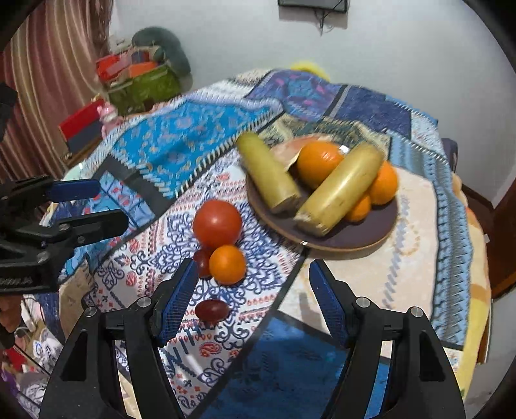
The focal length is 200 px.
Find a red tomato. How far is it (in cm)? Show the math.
Location: (217, 221)
Edges: (193, 229), (240, 217)
Apparent size = √((240 − 193)² + (229 − 217)²) = 49 px
Real size ≈ 4.6 cm
Depth = focal length × real size / apparent size = 200 × 4.6 / 49 = 18.8 cm
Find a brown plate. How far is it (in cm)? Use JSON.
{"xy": [346, 236], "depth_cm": 18.6}
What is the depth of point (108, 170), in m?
0.280
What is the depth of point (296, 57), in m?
0.952
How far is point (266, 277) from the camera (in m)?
0.174
